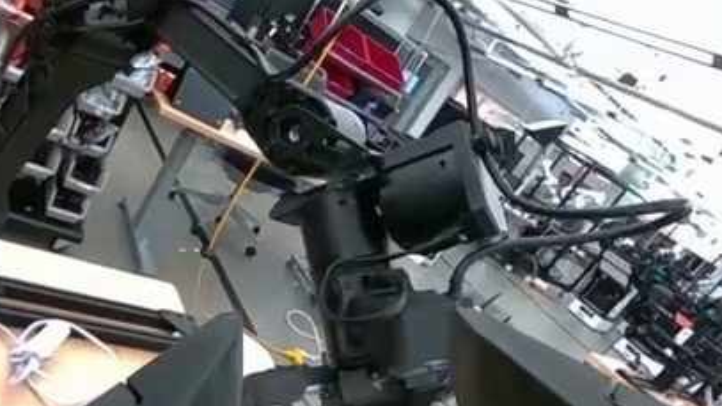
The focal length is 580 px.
From the viewpoint of this photo, the spot at (64, 124) is 83.2 in away.
Measured from the camera, the spot at (298, 307) is 127.6 in away.
The depth of the spot at (23, 116) is 19.7 in.
When the spot at (329, 126) and the spot at (50, 9) are compared by distance to the camera, the closer is the spot at (329, 126).
The distance separating the spot at (23, 116) and the spot at (64, 124) is roughly 72.1 in.
